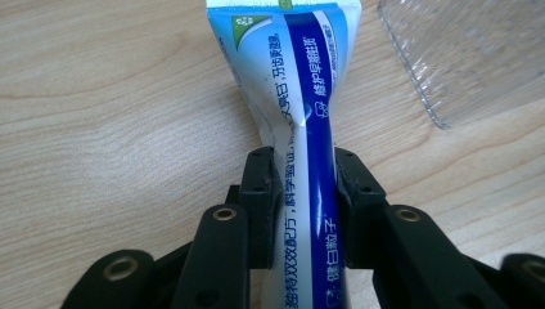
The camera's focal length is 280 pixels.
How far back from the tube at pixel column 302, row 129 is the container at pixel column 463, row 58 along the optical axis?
2.9 cm

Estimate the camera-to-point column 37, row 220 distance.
11.4 cm

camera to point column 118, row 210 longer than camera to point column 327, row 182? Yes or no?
yes

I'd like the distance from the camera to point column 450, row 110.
12.6 cm

